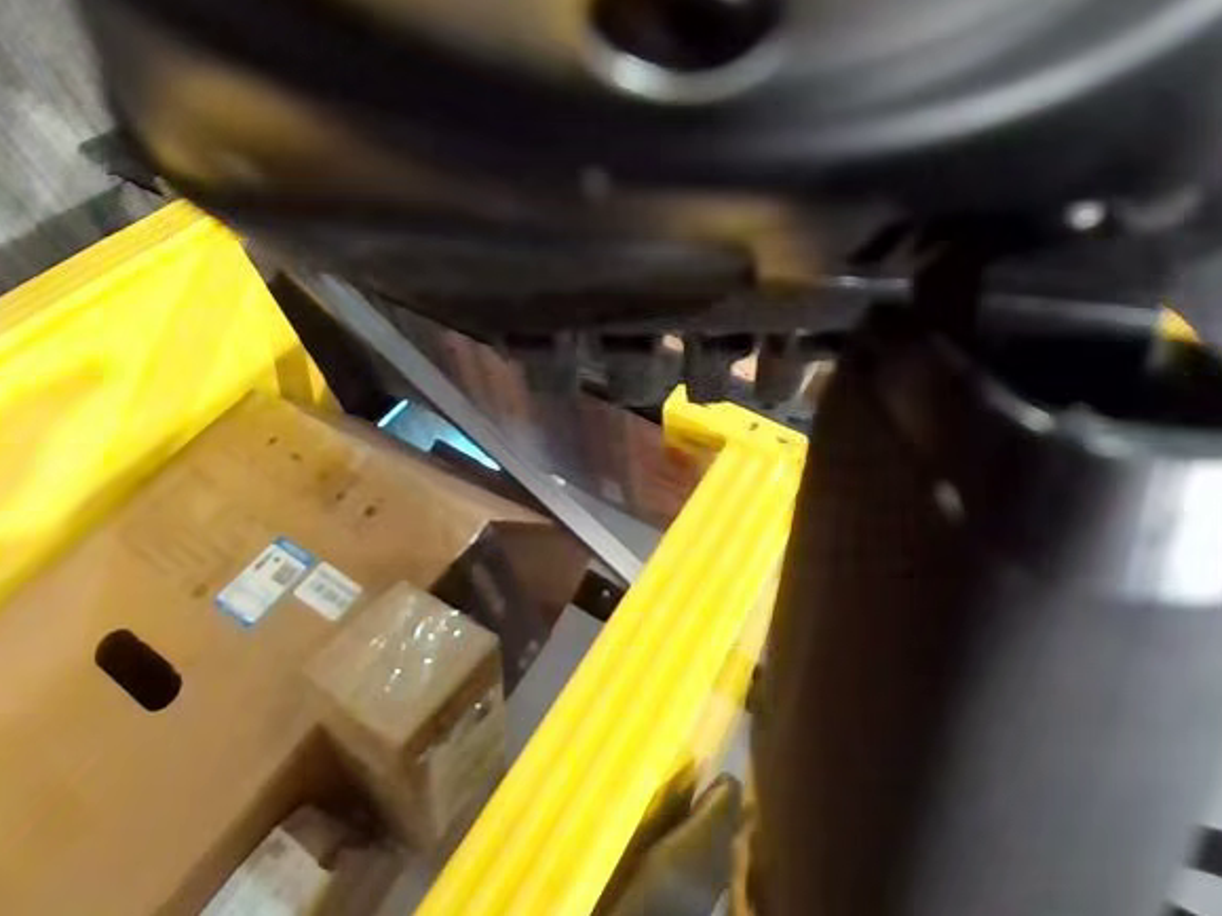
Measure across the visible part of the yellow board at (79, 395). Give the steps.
Actual size ≈ 15.9 cm
Edges: (13, 291), (135, 484)
Size in pixels = sqrt((135 - 13)^2 + (484 - 291)^2) = 228 px
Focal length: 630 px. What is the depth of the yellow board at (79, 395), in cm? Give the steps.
Depth = focal length * actual size / size in pixels = 630 * 15.9 / 228 = 43.9 cm
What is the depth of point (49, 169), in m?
0.508
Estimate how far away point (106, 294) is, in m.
0.418
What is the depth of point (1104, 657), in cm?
4.6
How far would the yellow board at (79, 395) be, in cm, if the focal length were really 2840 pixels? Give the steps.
Depth = focal length * actual size / size in pixels = 2840 * 15.9 / 228 = 198.1 cm
